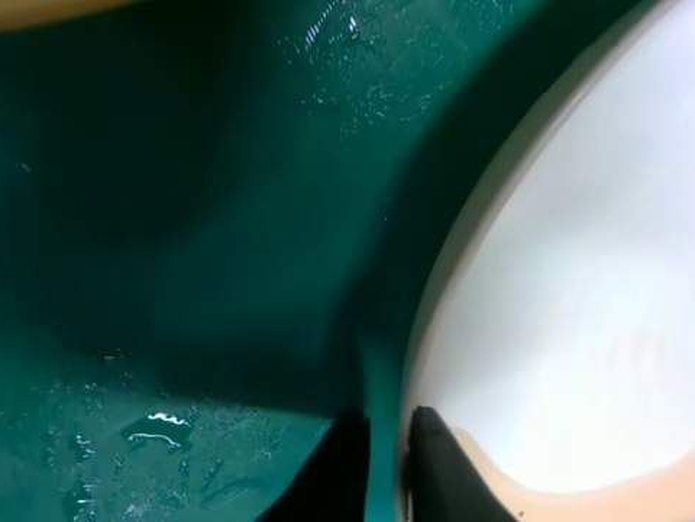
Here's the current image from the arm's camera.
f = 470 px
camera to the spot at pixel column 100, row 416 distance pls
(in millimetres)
88
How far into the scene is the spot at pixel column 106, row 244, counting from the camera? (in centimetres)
7.6
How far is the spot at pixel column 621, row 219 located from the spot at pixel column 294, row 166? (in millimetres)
70
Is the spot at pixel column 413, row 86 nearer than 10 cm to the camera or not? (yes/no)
yes
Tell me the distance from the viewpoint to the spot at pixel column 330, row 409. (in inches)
3.9
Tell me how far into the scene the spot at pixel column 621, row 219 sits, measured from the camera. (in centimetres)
9.5
